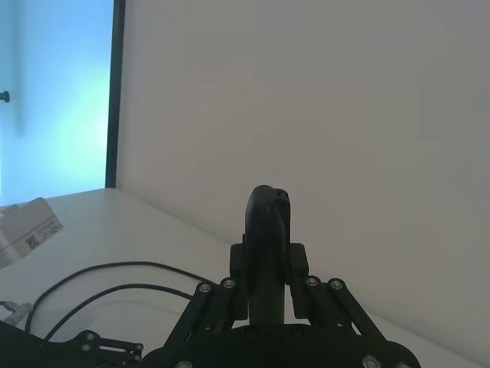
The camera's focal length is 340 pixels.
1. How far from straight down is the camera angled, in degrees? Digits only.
74
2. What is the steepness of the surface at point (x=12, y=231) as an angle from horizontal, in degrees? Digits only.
60
